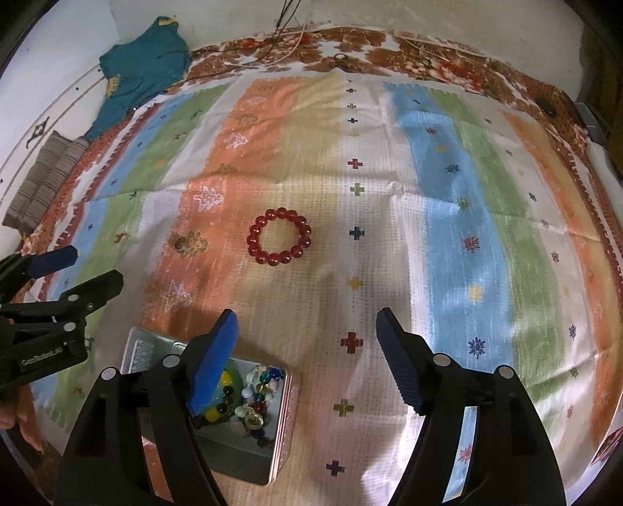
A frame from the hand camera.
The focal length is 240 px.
Operator: Taking depth into account, what's the distance between the spot at pixel (x=472, y=282) and the spot at pixel (x=347, y=345)? Roughly is fine.
Robot: ~153 mm
Operator: Of the spot at pixel (x=428, y=445) and the spot at pixel (x=347, y=345), which lies nearer to the camera?
Robot: The nearer one is the spot at pixel (x=428, y=445).
Operator: How much distance separates the camera from the spot at pixel (x=416, y=174)? Roughly is fine.
Robot: Looks like 286 mm.
Operator: What is the distance between the spot at pixel (x=338, y=90) and the spot at pixel (x=428, y=445), measured point to point? Roughly is fine.
Robot: I'd say 525 mm.
Operator: The spot at pixel (x=307, y=228) is how far from the camera? Roughly is fine.
Robot: Looks like 256 mm.
Operator: I'm checking: the spot at pixel (x=338, y=90) further than 800 mm from the camera? (yes/no)
Robot: no
